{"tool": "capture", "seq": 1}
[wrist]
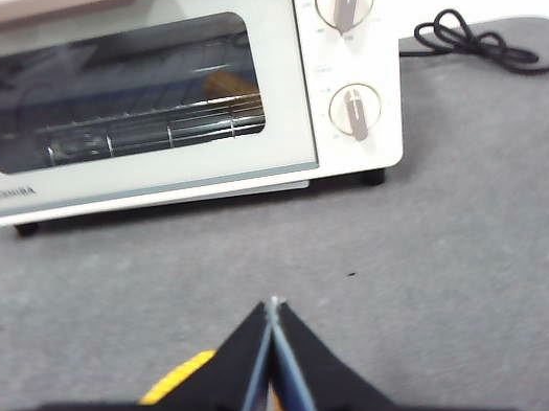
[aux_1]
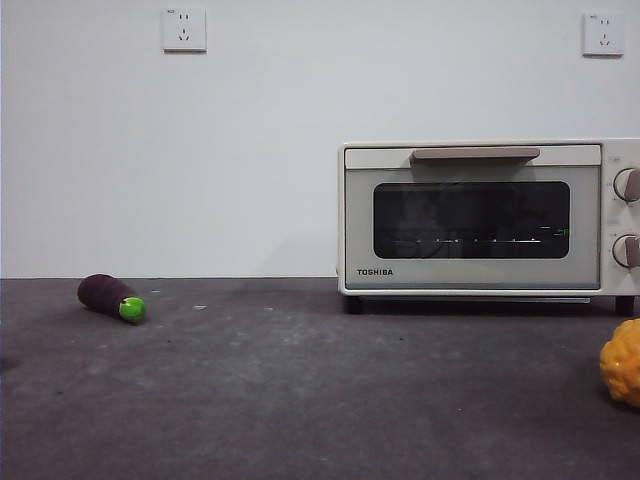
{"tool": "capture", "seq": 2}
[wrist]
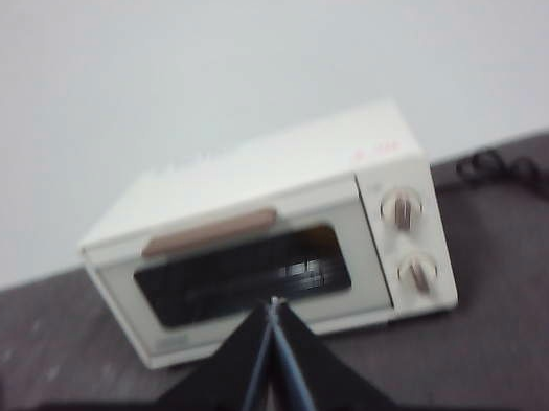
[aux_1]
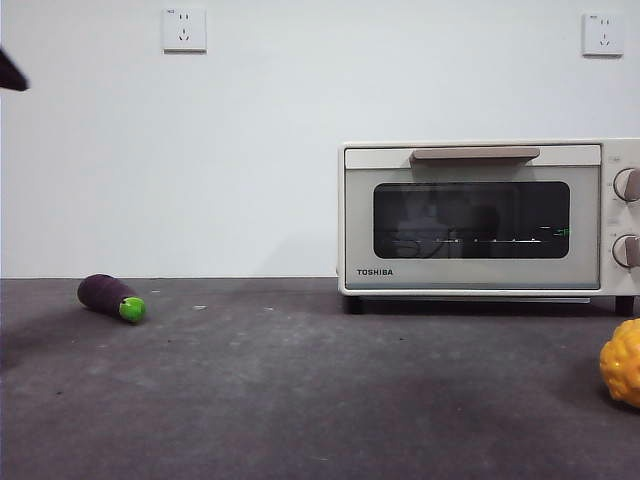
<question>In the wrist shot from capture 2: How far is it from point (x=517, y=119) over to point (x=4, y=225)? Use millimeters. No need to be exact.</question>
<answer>999 millimetres.</answer>
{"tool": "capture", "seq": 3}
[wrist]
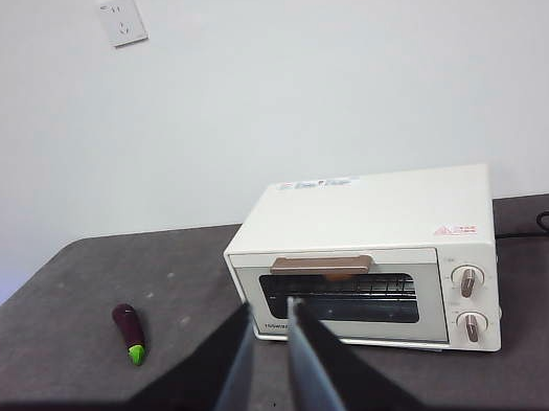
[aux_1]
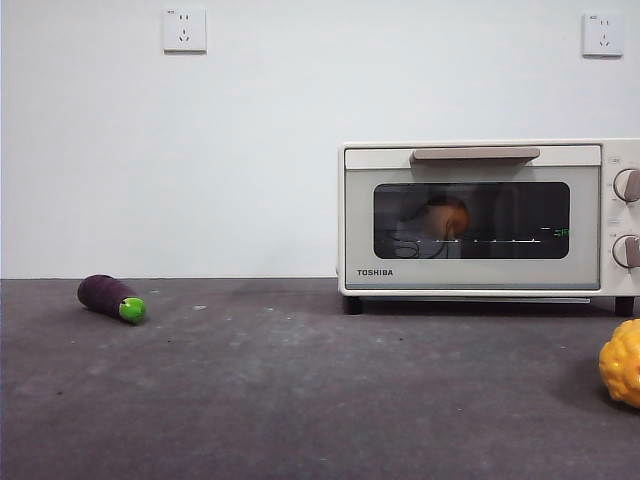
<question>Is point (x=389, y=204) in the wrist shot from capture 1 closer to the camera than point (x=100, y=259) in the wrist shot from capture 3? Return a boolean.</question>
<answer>True</answer>
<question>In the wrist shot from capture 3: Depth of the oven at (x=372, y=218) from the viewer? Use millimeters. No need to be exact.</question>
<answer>653 millimetres.</answer>
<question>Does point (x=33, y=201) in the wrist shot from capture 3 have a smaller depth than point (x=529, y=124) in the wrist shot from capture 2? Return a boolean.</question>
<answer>False</answer>
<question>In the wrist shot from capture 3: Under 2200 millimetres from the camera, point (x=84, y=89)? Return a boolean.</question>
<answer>True</answer>
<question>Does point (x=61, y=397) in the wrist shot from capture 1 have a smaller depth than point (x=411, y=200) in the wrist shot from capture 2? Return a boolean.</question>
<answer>True</answer>
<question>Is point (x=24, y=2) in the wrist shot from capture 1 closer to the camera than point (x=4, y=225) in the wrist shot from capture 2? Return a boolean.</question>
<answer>True</answer>
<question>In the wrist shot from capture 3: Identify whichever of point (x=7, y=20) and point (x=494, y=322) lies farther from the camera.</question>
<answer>Point (x=7, y=20).</answer>
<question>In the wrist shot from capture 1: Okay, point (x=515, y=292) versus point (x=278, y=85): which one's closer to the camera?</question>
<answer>Point (x=515, y=292).</answer>
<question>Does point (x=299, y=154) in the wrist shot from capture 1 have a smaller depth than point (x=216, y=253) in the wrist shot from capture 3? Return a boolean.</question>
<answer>True</answer>
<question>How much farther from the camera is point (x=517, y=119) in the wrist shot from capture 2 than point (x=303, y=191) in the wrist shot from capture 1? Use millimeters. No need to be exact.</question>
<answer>446 millimetres.</answer>
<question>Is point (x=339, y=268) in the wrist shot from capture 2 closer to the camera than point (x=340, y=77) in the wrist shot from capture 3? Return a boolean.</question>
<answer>True</answer>
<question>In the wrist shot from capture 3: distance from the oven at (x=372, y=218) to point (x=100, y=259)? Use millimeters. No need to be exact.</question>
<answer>794 millimetres.</answer>
